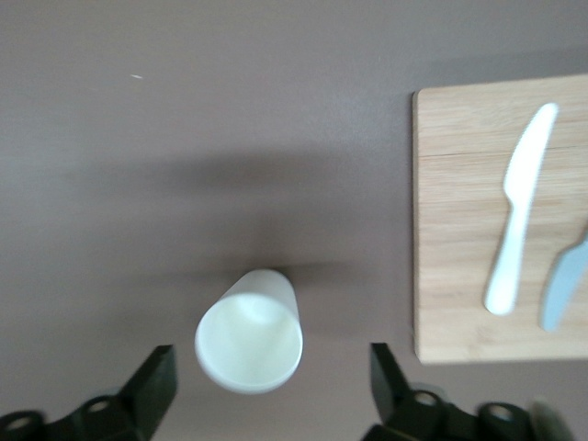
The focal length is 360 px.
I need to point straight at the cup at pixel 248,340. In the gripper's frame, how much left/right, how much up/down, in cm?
In the gripper's frame, pointing the fingers straight at the cup at pixel 248,340 calls for a shift of 2.8 cm to the left and 5.7 cm down.
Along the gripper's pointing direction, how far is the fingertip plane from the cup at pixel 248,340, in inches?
Close to 5.2 in.
